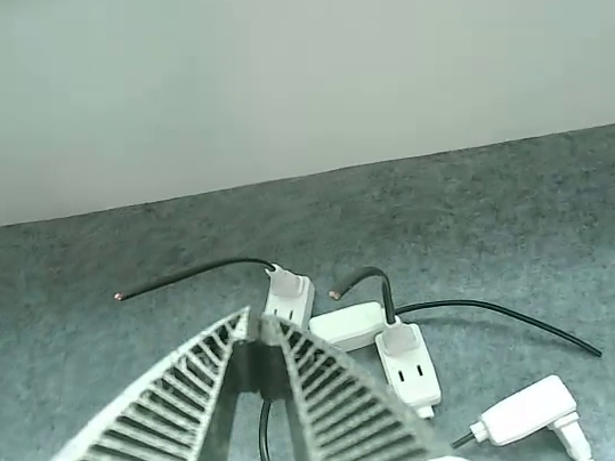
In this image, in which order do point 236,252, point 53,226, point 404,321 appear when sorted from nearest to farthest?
point 404,321, point 236,252, point 53,226

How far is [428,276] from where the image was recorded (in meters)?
0.37

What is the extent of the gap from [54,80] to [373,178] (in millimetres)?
247

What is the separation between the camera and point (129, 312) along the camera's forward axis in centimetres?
41.2

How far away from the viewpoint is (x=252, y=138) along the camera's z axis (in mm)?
404

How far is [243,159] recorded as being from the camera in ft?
1.39

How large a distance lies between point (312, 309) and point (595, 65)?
0.846 ft

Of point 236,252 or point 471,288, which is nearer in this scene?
point 471,288

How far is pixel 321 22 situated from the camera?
320mm

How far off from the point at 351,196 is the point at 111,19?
21.4 cm

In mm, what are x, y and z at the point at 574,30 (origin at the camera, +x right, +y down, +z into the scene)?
(170, -127, 328)

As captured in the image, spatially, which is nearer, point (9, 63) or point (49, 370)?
point (9, 63)

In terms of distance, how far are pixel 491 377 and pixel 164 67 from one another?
0.29 metres

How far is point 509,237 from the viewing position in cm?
36.9

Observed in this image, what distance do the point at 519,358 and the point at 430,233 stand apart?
10.6 centimetres

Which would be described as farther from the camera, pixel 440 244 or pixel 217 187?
pixel 217 187

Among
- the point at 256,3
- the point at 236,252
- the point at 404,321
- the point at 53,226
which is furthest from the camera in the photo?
the point at 53,226

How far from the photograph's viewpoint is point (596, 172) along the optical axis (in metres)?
0.38

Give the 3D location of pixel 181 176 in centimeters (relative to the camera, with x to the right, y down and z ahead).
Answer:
(-10.8, -4.7, 43.9)

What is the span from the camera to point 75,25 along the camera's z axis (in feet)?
1.05

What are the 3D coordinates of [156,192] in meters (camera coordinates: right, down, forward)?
(-0.134, -0.034, 0.456)

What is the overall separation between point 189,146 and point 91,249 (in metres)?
0.14

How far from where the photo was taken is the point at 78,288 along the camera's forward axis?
0.44 metres
